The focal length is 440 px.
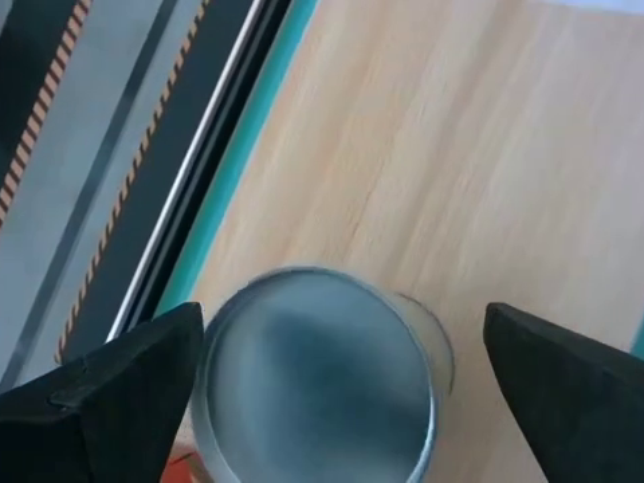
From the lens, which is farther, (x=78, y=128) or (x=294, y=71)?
(x=78, y=128)

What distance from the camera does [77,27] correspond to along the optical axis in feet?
5.702

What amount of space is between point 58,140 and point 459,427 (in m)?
1.908

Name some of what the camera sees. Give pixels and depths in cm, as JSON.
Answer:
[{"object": "can", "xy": [318, 374], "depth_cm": 11.5}]

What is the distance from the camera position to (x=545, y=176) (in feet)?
0.626

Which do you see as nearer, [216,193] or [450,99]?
[450,99]

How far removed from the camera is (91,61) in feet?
5.513

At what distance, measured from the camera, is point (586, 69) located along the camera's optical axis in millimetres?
193

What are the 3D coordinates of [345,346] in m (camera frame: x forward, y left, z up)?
(0.114, -0.006, -0.028)

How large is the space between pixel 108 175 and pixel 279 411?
1.663 metres

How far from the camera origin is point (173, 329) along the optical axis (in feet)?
0.286

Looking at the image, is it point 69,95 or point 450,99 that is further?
point 69,95

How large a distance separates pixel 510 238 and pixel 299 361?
12.0 cm

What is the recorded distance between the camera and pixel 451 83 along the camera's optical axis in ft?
0.693

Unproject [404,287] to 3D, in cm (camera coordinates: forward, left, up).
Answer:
(20.1, -3.8, -2.1)

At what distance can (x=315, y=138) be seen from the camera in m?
0.229

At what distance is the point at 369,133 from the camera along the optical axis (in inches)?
8.67
